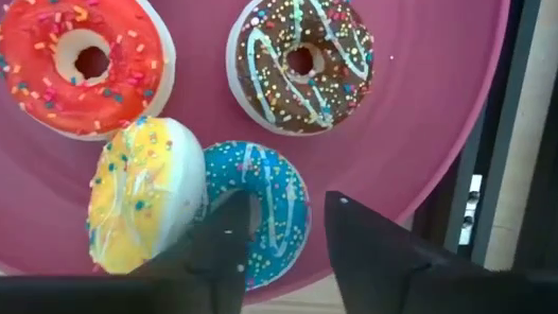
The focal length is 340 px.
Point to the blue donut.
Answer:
[254, 208]

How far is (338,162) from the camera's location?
0.126 metres

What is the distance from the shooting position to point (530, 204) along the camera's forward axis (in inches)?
5.99

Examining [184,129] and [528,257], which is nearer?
[184,129]

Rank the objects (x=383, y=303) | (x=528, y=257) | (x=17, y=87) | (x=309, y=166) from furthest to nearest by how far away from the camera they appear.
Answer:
1. (x=528, y=257)
2. (x=309, y=166)
3. (x=17, y=87)
4. (x=383, y=303)

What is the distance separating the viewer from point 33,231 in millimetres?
107

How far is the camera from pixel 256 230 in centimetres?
10.6

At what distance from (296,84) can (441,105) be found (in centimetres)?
5.2

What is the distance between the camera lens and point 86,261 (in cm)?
11.0

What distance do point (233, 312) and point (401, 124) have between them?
0.085m

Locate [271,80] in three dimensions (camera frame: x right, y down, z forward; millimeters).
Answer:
(-3, -24, 108)

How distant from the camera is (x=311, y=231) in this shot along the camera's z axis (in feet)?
0.399

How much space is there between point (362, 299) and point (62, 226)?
0.315 feet

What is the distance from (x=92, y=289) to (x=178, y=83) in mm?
91

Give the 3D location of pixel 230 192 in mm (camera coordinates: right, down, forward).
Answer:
(-14, 10, 103)

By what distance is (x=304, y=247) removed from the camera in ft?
0.393

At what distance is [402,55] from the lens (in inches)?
4.86

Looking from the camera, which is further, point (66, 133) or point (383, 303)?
point (66, 133)
